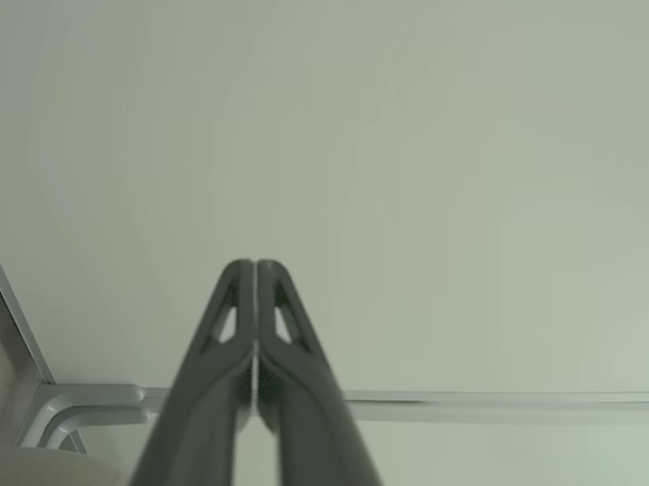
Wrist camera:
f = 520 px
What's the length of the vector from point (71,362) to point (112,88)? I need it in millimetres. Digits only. 509
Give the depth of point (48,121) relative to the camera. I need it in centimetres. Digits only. 56.7
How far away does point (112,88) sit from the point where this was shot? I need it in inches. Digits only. 21.7
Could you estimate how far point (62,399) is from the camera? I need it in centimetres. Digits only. 85.8
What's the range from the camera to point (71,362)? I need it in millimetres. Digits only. 828
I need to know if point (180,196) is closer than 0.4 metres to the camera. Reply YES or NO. NO
